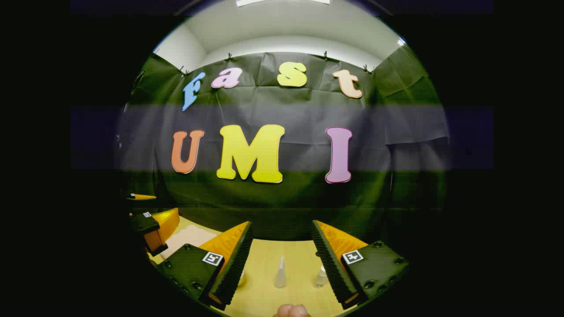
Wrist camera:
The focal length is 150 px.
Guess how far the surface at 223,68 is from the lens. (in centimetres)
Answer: It's roughly 76.0 centimetres from the lens.
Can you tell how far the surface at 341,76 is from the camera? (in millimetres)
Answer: About 745 millimetres.
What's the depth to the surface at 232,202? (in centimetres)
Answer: That's 79.4 centimetres.
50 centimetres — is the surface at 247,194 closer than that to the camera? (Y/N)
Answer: N
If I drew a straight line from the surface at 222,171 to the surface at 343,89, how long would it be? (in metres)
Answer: Best guess: 0.968 metres.
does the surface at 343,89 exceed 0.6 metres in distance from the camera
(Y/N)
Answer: Y
